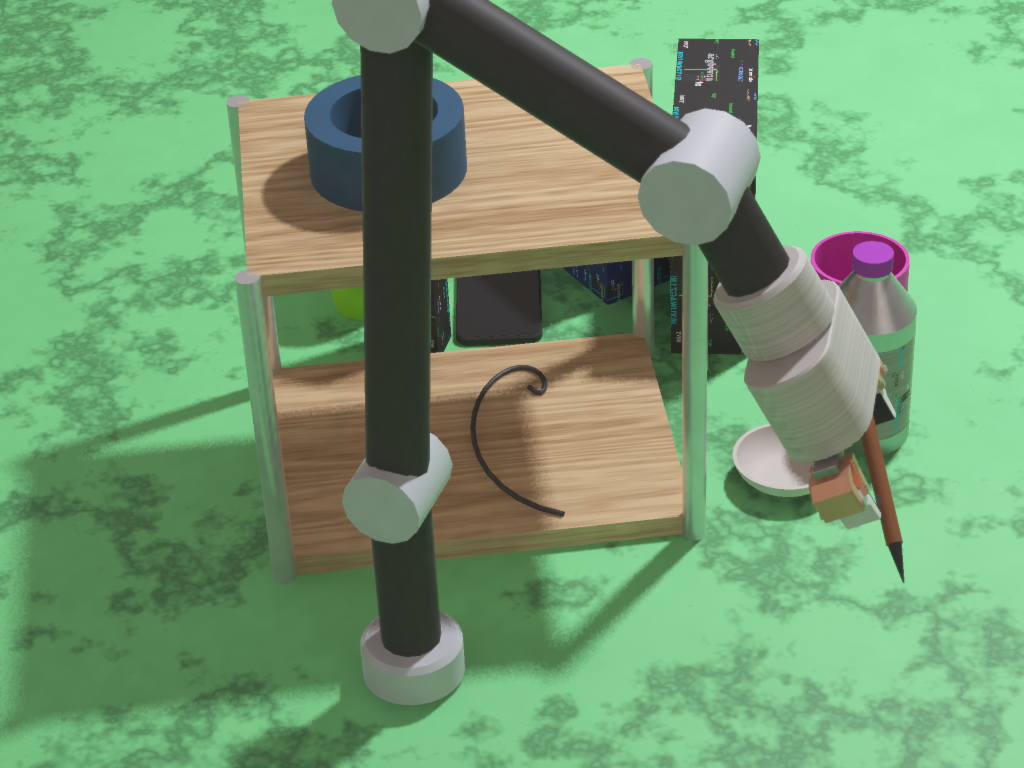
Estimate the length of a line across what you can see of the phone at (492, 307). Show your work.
Physical size ≈ 7.1 cm
Edge pixels: (456, 309), (541, 306)
Size in the image = sqrt((541 - 456)^2 + (309 - 306)^2) = 85 px
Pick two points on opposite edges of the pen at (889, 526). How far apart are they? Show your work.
Physical size ≈ 9.5 cm
Edge pixels: (867, 429), (903, 582)
Size in the image = sqrt((903 - 867)^2 + (582 - 429)^2) = 157 px
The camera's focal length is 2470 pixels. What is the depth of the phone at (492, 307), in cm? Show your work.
Distance from the camera = focal length * physical size / size in the image = 2470 * 7.1 / 85 = 206.3 cm
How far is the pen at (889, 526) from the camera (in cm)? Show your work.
Distance from the camera = focal length * physical size / size in the image = 2470 * 9.5 / 157 = 149.5 cm
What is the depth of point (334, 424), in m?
1.93
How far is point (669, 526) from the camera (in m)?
1.82
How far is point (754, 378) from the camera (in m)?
1.41
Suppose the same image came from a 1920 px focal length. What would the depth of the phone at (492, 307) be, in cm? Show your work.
Distance from the camera = focal length * physical size / size in the image = 1920 * 7.1 / 85 = 160.4 cm
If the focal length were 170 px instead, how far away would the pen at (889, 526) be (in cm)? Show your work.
Distance from the camera = focal length * physical size / size in the image = 170 * 9.5 / 157 = 10.3 cm
